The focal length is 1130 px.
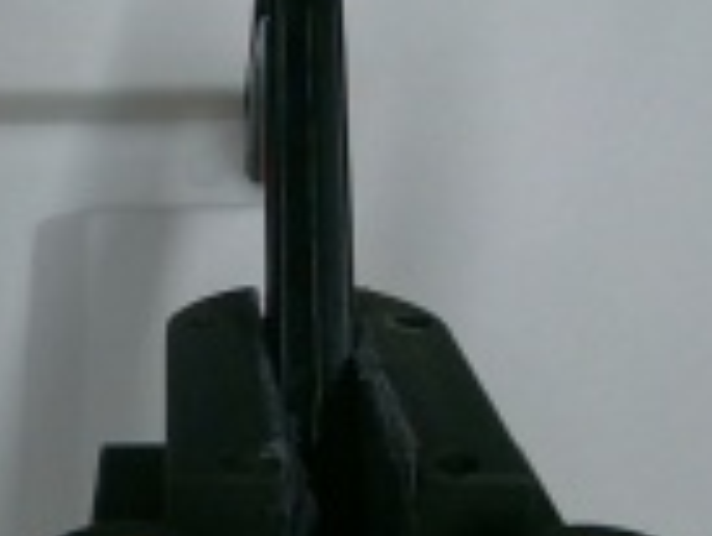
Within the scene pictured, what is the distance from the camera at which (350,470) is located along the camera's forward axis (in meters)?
0.094

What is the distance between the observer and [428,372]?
0.094 m

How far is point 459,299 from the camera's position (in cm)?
17.9

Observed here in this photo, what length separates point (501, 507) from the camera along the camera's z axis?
7.9 centimetres

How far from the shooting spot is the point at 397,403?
0.089 m

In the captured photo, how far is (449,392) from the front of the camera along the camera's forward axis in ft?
0.299
